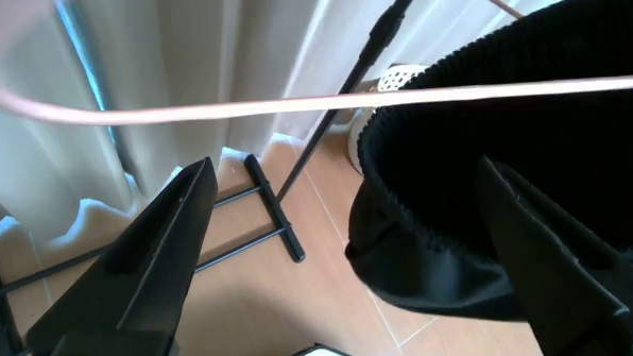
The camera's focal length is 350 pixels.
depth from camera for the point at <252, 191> Roughly 119.9 cm from the viewpoint.
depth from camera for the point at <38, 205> Roughly 80.6 cm from the viewpoint.
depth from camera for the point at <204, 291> Roughly 103.0 cm from the viewpoint.
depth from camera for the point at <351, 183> Roughly 136.4 cm from the viewpoint.
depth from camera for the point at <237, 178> Roughly 121.4 cm from the viewpoint.
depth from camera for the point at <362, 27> Roughly 72.9 cm from the viewpoint.
